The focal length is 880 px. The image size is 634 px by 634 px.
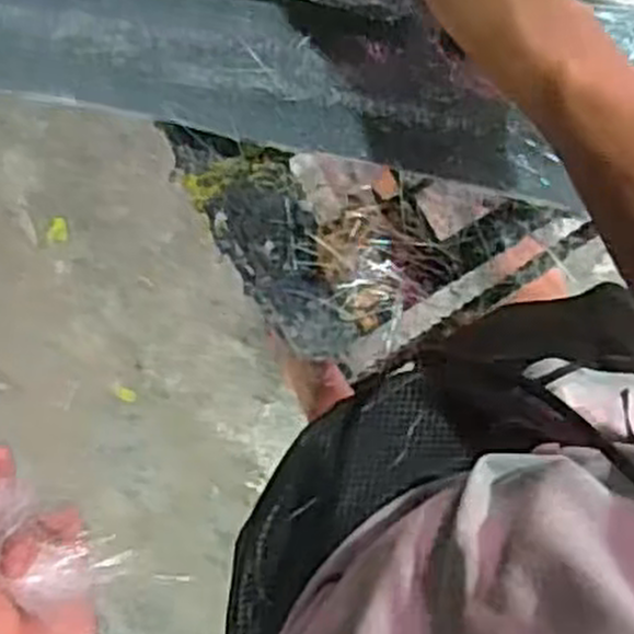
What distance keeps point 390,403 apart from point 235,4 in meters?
0.24

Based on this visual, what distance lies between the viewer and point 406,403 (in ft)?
1.69

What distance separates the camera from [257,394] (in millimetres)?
1403

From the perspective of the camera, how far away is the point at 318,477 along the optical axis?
513 millimetres

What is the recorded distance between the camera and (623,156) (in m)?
0.38

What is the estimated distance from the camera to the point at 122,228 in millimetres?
1370

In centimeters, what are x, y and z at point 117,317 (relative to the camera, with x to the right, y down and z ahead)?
(-31.1, -0.5, 141.3)

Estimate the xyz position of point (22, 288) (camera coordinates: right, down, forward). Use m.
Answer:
(-0.466, -0.050, 1.433)

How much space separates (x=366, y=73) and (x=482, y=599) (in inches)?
11.21

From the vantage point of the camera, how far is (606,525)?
357mm

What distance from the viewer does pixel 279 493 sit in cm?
52.5

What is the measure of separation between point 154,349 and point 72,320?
137 millimetres

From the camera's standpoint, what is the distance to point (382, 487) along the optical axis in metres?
0.50

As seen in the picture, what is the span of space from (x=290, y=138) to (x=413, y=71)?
0.265 feet

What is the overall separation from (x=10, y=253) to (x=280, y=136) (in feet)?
3.37

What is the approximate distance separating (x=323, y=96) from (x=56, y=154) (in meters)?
0.97

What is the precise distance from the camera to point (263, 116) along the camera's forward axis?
1.632ft

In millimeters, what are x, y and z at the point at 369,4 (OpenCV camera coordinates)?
(30, -178, 481)
